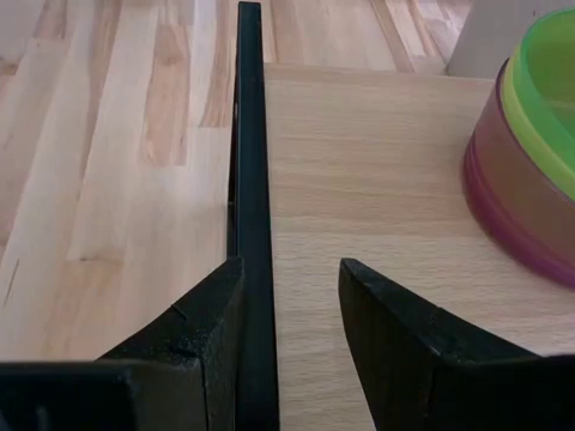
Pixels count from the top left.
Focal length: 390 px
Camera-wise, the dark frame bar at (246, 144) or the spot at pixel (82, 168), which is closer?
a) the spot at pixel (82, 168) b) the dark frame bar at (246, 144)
b
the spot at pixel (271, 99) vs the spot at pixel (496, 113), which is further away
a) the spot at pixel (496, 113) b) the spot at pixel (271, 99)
b
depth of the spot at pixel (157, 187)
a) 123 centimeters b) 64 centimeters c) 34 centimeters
c
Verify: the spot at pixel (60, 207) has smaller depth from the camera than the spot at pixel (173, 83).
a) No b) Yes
b
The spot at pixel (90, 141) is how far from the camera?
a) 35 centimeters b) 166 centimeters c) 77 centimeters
a
